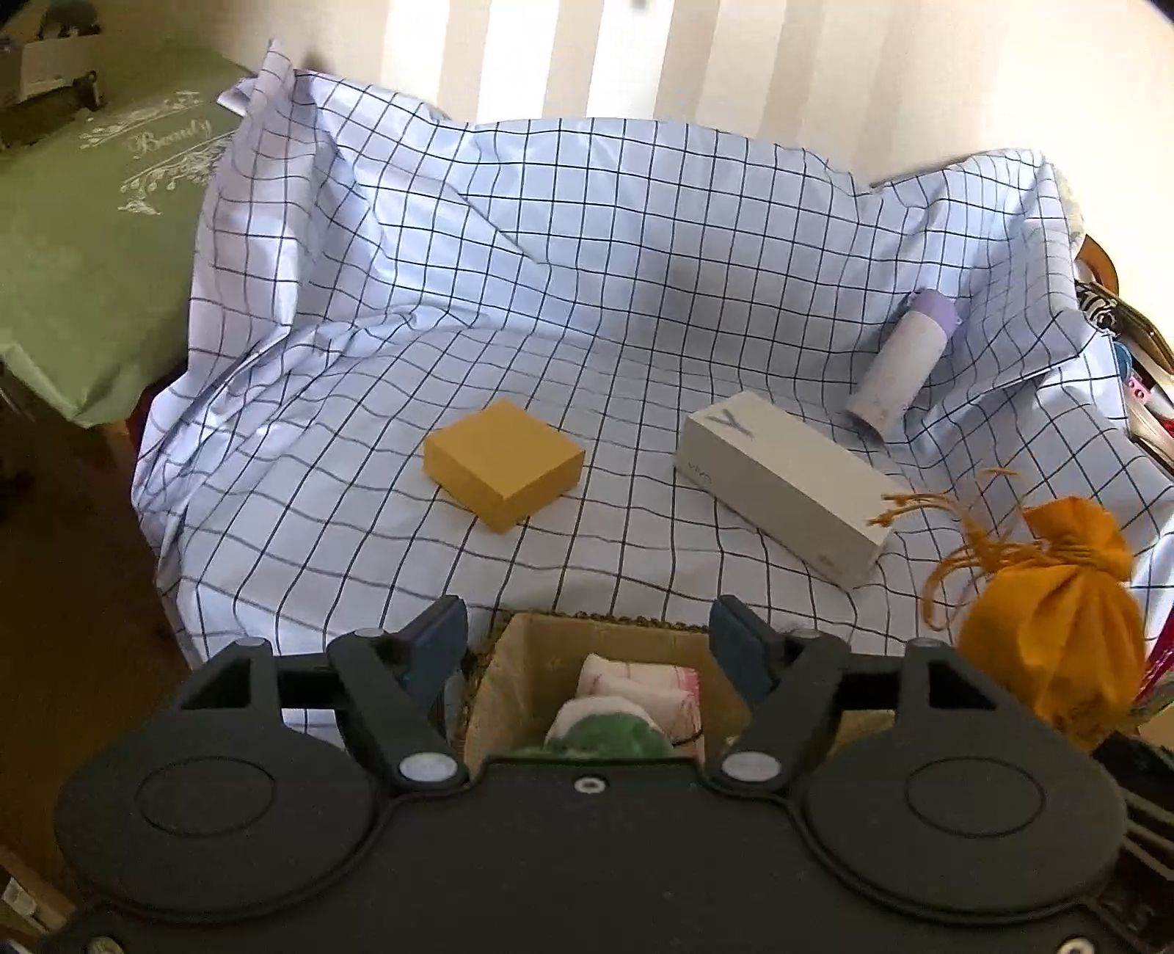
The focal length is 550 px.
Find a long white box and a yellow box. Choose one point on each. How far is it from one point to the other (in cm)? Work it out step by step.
Long white box: at (792, 481), depth ≈ 37.0 cm
Yellow box: at (503, 461), depth ≈ 37.0 cm
Gap across the image ≈ 20.2 cm
Depth gap = 37.0 - 37.0 = 0.0 cm
Straight-line distance = √(gap across the image² + depth gap²) = √(20.2² + 0.0²) = 20.2 cm
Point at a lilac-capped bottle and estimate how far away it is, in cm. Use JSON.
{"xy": [915, 346], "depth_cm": 49.8}
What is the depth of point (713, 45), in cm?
46.5
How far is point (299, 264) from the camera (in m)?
0.41
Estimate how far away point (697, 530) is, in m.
0.39
